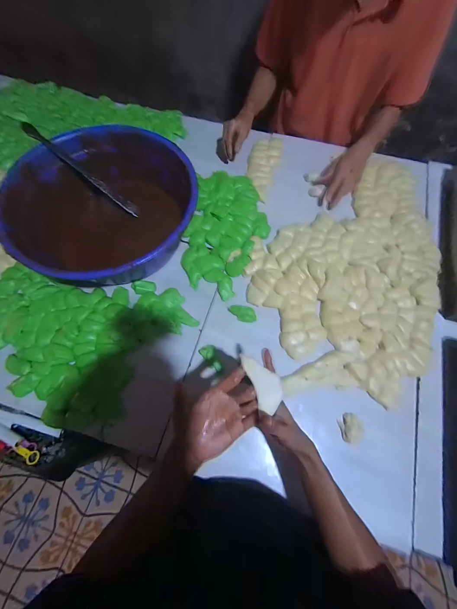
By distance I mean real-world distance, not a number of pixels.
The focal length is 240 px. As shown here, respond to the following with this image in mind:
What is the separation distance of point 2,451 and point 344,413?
0.823 m

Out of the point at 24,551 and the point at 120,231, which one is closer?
the point at 120,231

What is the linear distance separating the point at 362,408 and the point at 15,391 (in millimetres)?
731

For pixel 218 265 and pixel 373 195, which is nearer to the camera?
pixel 218 265

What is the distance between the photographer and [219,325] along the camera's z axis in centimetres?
57.9

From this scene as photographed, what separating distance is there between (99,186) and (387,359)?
81.4cm

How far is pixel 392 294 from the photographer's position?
593 millimetres

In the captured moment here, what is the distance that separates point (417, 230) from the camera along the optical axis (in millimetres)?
633

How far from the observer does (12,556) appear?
110.3cm

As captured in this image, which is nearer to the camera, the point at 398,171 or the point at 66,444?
the point at 66,444

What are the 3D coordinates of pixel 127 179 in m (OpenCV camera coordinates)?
(-0.276, -0.339, 0.656)

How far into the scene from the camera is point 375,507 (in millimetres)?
464

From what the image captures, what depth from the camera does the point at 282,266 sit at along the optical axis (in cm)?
61.4

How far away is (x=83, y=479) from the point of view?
3.933 feet

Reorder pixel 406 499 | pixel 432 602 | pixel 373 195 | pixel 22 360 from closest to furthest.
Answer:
pixel 406 499
pixel 22 360
pixel 373 195
pixel 432 602

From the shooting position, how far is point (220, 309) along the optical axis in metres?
0.590

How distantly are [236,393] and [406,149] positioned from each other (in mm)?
1266

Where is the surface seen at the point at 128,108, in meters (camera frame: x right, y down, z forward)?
(-0.355, -0.694, 0.855)

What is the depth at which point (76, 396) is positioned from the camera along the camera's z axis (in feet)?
1.617

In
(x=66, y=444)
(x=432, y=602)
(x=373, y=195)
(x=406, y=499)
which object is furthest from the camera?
(x=432, y=602)

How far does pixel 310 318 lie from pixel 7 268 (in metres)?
0.760

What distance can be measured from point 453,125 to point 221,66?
2.994ft

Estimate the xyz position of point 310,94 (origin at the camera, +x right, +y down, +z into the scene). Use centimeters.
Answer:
(24.7, -63.7, 73.2)
